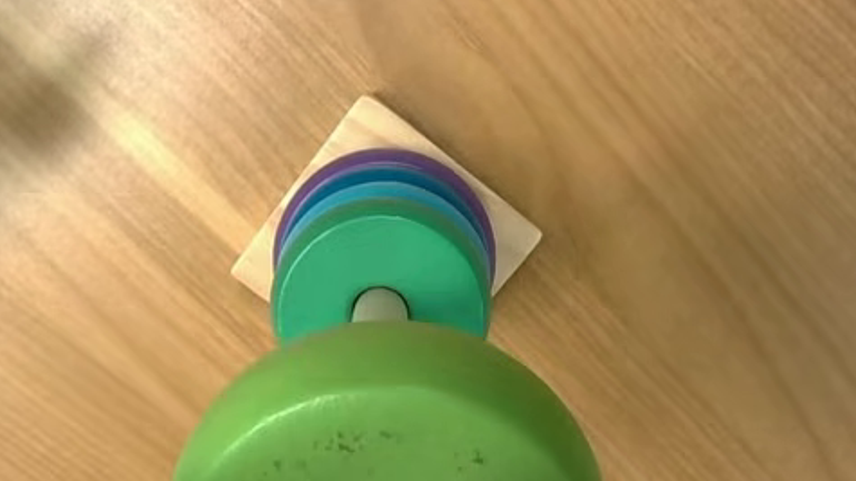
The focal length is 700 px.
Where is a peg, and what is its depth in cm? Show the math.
Pixel: (381, 307)
Edges: (354, 305), (406, 305)
Span in the image = 406 - 354 = 52 px
Real span ≈ 1.3 cm
Depth = focal length · real span / span in the image = 700 · 1.3 / 52 = 17.5 cm
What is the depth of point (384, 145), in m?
0.248
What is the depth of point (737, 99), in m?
0.263
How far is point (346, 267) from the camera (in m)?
0.178
